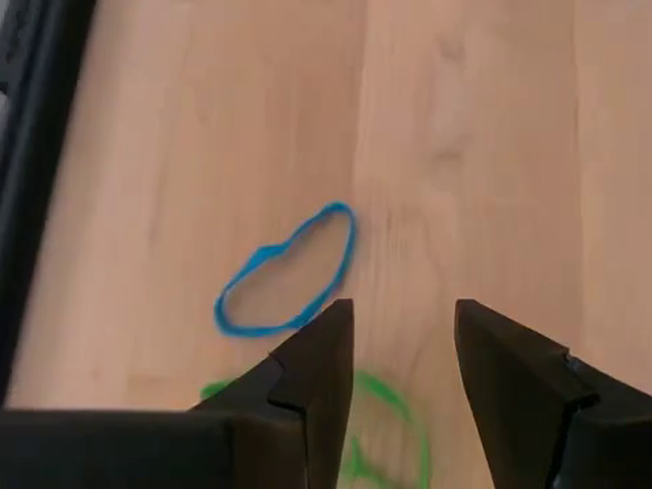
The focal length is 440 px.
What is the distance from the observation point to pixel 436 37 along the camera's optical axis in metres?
0.196

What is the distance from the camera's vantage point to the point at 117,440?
37mm

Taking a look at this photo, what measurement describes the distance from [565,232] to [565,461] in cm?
12.2

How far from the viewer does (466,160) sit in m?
0.179

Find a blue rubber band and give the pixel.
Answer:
(285,273)

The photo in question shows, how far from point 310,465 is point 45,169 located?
235 mm

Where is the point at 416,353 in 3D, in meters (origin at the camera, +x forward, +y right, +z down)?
(0.168, 0.035, 0.043)

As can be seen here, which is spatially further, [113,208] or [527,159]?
[113,208]

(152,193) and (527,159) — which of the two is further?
(152,193)

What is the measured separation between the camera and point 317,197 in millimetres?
195

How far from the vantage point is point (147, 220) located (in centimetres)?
21.8

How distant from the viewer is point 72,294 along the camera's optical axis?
0.221 m

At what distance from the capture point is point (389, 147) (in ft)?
0.625

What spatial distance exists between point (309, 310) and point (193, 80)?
132 millimetres

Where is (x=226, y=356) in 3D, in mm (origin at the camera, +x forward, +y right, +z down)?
(191, -42, 48)

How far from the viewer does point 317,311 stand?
0.602ft

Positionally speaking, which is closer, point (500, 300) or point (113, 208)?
point (500, 300)

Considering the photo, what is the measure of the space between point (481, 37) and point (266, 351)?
0.541ft
